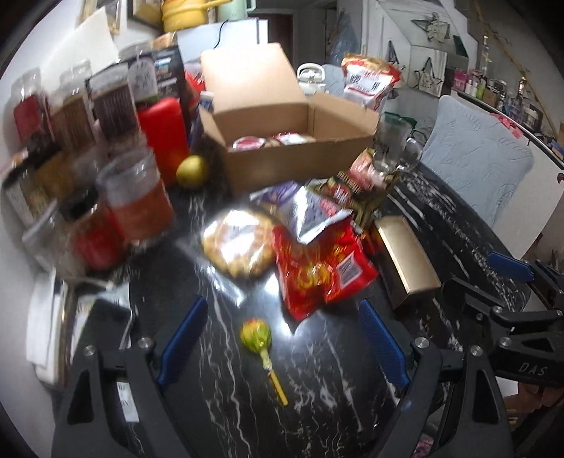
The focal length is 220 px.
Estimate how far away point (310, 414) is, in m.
0.131
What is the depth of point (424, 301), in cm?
19.6
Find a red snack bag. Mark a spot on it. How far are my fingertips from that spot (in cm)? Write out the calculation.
Where the fingertips would meet: pixel (280, 294), depth ≈ 13.1 cm
Red snack bag: pixel (330, 269), depth ≈ 20.1 cm
Ahead = object depth - fingertip depth = 20.1 - 13.1 = 7.0 cm
Right of the fingertips ≈ 4.7 cm
Down from the fingertips ≈ -0.5 cm
Distance = √(ahead² + right² + down²) = √(7.0² + 4.7² + (-0.5)²) = 8.4 cm
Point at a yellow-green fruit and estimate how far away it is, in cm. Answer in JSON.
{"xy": [192, 172], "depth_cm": 30.9}
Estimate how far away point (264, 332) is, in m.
0.163
